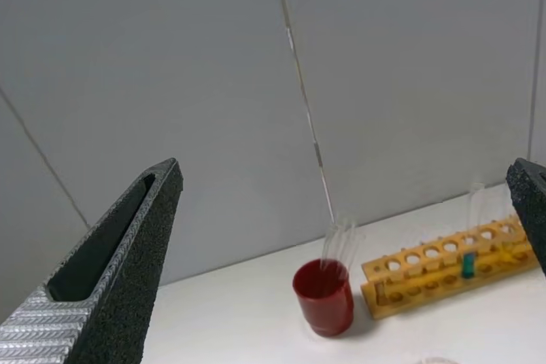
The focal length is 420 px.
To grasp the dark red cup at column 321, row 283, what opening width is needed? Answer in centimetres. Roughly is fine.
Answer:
7 centimetres
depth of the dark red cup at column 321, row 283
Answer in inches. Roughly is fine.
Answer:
25 inches
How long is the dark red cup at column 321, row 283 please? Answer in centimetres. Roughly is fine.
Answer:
11 centimetres
